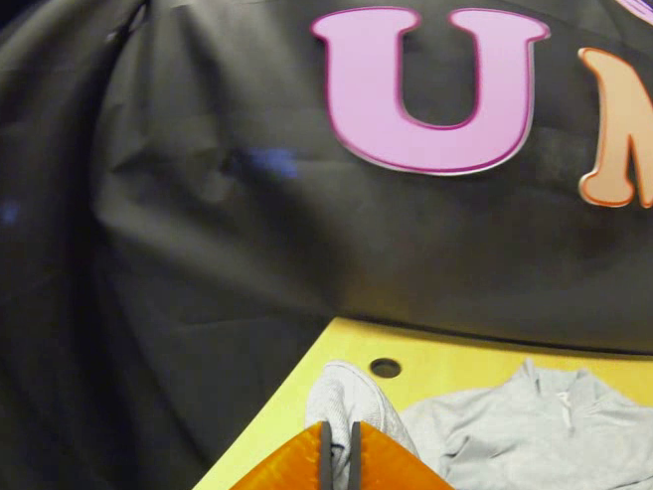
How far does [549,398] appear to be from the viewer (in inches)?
13.49

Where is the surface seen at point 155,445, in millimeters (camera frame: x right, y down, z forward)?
(-430, 526, 539)

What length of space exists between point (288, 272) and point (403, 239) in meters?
0.22

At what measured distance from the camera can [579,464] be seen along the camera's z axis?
0.19m

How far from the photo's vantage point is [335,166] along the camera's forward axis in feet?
1.54

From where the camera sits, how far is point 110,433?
43.0 cm

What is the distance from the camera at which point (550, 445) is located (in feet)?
0.78

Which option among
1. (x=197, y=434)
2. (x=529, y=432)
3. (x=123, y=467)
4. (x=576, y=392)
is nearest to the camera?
(x=529, y=432)

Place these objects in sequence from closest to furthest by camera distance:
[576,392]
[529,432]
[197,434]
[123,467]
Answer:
[529,432] < [576,392] < [123,467] < [197,434]

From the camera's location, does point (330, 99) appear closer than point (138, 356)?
Yes

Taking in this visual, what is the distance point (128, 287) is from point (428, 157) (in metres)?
0.60

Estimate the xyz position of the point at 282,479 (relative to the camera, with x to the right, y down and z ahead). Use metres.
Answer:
(-0.016, 0.083, 0.074)

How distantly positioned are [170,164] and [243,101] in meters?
0.17

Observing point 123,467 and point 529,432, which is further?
point 123,467

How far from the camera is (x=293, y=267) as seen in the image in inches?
22.23

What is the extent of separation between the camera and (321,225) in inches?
20.29

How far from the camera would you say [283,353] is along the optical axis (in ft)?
2.02

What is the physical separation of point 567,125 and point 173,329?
805mm

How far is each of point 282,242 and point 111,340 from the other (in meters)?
0.42

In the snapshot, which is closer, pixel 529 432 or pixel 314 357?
pixel 529 432

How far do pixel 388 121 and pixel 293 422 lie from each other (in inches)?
19.31

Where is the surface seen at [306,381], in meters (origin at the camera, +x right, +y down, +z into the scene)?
(-0.033, 0.237, 0.449)

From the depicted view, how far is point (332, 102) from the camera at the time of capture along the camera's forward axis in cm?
42.9
